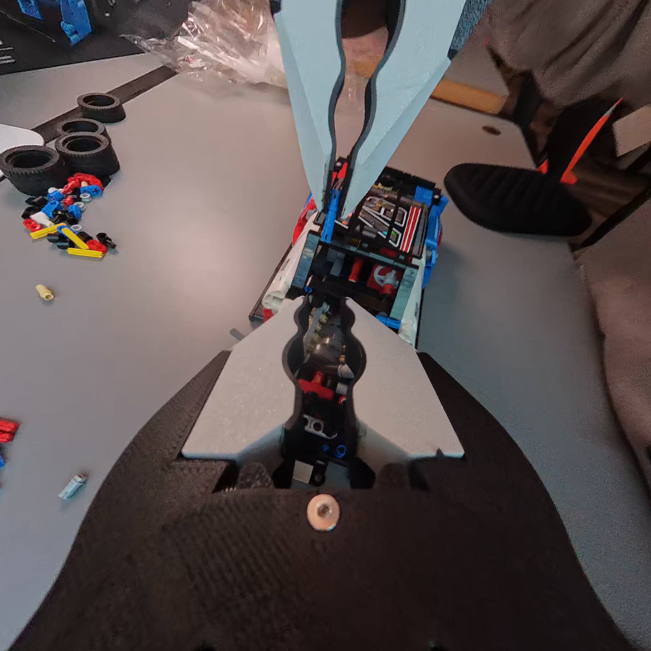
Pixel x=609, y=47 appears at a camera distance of 21.6 cm.
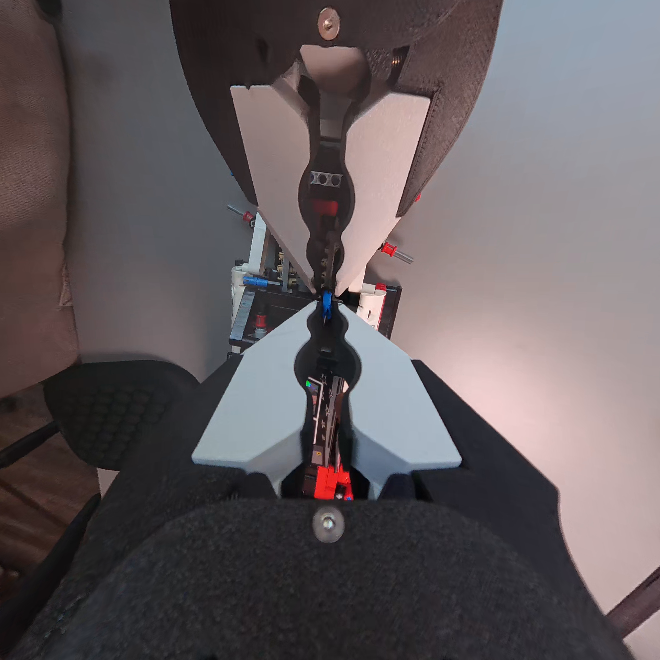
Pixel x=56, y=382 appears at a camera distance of 27.8 cm.
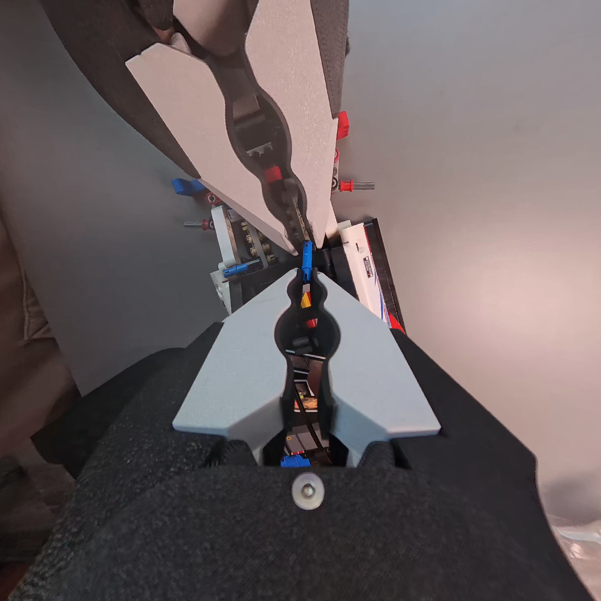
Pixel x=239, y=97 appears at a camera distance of 17.1 cm.
